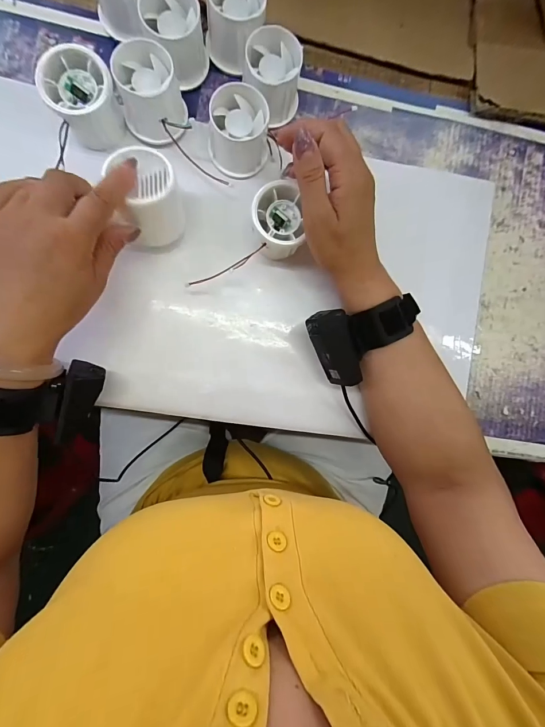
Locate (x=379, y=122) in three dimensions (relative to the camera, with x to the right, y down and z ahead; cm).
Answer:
(11.3, -25.4, 34.2)

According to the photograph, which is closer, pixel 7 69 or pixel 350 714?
pixel 350 714

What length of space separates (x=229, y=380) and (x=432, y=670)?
0.808ft

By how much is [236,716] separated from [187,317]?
0.277 m

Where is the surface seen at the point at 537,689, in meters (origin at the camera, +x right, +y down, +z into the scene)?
(0.131, 0.160, 0.159)

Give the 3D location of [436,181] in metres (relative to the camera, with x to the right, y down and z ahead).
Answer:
(0.174, -0.194, 0.344)

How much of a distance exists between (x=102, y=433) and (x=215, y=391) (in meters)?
0.281

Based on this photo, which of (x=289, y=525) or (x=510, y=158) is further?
(x=510, y=158)

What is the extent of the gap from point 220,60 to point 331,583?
45.2 centimetres

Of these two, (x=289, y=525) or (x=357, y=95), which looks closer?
(x=289, y=525)

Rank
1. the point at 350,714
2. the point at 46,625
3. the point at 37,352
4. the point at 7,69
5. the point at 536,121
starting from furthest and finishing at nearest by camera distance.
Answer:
the point at 536,121, the point at 7,69, the point at 37,352, the point at 46,625, the point at 350,714

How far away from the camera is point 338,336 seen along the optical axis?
280 millimetres

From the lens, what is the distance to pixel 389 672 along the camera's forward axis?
0.158 m

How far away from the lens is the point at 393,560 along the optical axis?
8.34 inches

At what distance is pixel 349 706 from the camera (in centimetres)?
14.1

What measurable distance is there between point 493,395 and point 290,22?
18.89 inches

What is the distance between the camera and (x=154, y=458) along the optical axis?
1.538ft

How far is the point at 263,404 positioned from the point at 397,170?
28.6 cm

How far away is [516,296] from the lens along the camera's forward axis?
35.6cm

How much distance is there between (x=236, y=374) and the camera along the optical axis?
1.075 feet

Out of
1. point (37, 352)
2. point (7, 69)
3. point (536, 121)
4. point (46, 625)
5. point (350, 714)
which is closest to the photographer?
point (350, 714)

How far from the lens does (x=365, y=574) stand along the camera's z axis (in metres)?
0.198

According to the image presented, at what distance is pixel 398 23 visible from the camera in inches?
14.18
